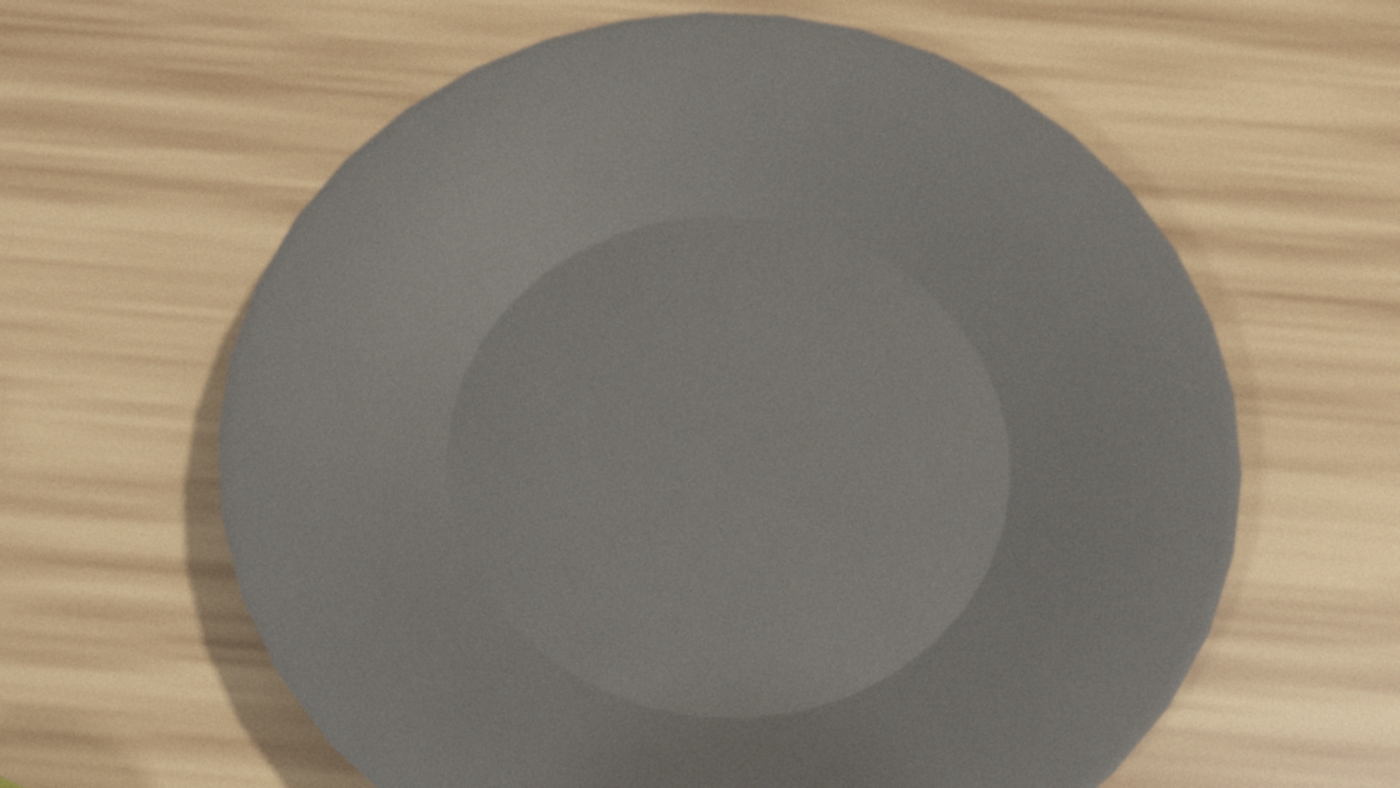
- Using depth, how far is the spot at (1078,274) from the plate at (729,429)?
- Around 0.082 m.
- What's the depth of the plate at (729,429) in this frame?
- Around 0.462 m.
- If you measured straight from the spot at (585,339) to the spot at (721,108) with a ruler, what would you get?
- Around 0.062 m.
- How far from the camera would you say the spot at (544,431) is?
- Around 0.461 m.
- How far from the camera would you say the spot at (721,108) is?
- Around 0.491 m.
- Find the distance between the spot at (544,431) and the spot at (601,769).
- Around 0.077 m.
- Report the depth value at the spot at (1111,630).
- Around 0.430 m.
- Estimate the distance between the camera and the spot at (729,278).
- Around 0.480 m.
